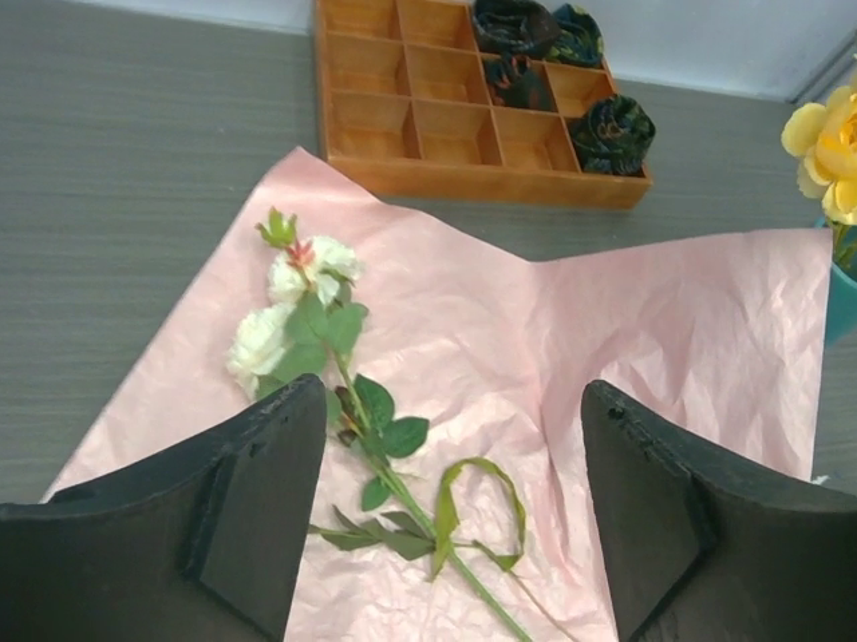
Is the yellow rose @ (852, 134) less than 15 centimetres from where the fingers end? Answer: no
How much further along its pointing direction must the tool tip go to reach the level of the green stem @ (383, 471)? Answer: 11.0 centimetres
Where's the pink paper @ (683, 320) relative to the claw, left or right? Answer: right
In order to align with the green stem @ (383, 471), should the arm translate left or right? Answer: left
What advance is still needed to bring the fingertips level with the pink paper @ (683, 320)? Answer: 19.2 centimetres
